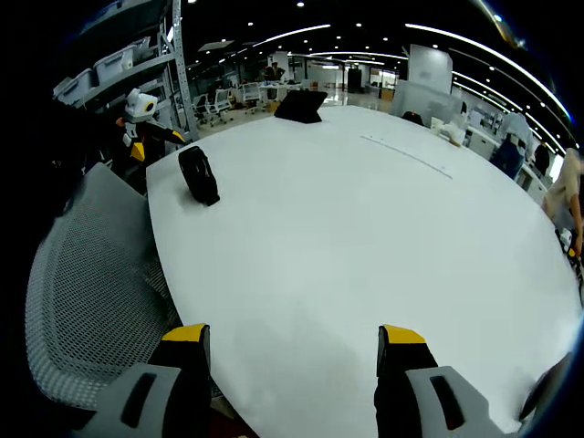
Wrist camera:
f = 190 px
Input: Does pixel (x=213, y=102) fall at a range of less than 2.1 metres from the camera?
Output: No
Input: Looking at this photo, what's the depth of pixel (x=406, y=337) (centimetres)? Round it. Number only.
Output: 8
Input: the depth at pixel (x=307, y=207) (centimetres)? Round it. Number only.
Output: 27
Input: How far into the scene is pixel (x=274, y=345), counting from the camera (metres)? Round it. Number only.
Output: 0.15
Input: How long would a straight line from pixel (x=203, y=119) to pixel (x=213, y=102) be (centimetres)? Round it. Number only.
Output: 43
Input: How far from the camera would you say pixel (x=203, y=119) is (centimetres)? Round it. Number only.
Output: 348
